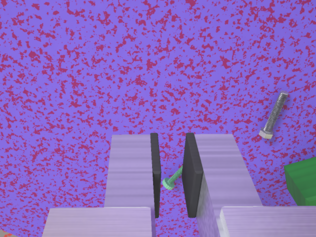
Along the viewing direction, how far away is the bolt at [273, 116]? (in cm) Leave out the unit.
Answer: 15
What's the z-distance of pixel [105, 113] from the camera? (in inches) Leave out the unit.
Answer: 6
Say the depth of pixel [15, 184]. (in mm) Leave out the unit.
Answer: 169
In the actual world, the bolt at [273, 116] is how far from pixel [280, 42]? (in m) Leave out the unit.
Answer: 0.04
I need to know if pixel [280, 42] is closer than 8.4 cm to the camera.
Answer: Nope.
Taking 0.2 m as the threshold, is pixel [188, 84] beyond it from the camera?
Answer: Nope.
